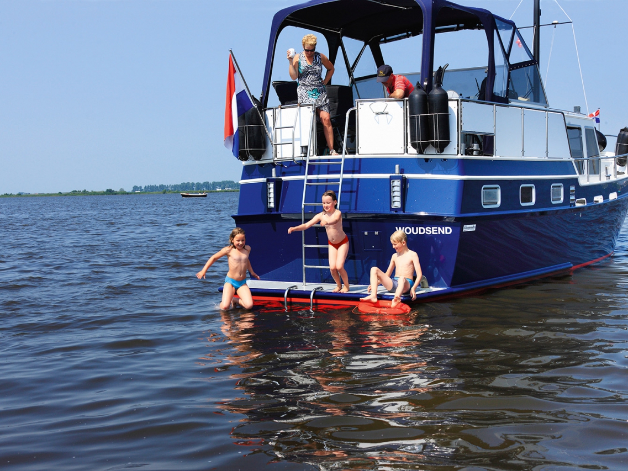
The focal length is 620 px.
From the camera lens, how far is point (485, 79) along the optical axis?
33.0 ft

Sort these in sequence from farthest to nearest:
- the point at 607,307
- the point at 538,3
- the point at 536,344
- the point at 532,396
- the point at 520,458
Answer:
the point at 538,3 → the point at 607,307 → the point at 536,344 → the point at 532,396 → the point at 520,458

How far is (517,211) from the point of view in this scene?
29.4 feet

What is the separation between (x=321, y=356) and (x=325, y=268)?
2506mm

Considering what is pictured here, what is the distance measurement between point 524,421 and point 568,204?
649 cm

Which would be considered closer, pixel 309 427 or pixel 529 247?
pixel 309 427

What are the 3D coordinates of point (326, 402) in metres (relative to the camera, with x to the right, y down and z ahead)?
(0.10, 1.36, 5.03)

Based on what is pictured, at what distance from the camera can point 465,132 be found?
26.5ft

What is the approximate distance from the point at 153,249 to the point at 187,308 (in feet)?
31.5

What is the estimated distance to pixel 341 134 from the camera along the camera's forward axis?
976 centimetres

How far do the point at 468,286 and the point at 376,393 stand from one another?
3.69m

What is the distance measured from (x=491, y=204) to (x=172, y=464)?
5.89m

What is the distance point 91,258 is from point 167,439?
512 inches

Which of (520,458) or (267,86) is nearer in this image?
(520,458)

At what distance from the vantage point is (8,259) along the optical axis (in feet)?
54.6

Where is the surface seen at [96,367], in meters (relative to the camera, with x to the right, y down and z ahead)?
(-2.26, 1.37, 6.43)

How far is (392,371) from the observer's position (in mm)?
5756

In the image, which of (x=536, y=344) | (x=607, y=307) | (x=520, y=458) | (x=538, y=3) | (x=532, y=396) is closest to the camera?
(x=520, y=458)

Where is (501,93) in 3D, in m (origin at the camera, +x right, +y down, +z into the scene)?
(2.98, -2.26, 9.75)

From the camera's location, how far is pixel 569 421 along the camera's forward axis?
4.56 m

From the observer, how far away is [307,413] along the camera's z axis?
4.82 m

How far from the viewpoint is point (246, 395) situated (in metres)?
5.32
